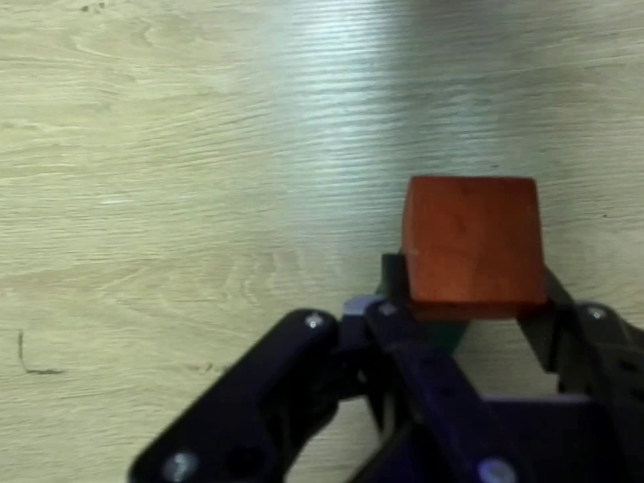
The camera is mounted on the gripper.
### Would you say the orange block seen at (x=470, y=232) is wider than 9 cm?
No.

